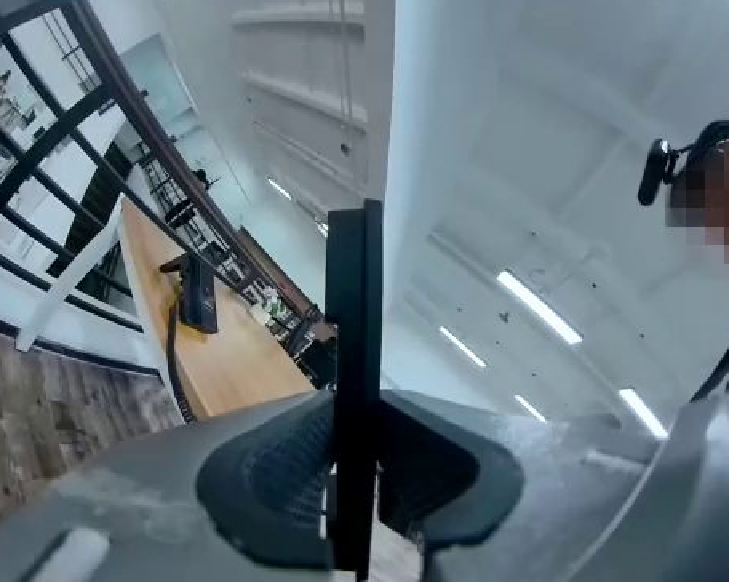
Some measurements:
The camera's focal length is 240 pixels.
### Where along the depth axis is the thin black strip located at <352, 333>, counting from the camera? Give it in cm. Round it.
Approximately 10cm.

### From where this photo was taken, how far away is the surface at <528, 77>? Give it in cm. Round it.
Somewhere near 153cm.

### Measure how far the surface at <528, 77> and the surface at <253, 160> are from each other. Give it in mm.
Best guess: 6210mm.

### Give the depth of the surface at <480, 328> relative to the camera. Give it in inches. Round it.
About 189in from the camera.

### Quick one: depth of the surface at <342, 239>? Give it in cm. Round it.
About 11cm.

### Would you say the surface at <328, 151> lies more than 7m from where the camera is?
no

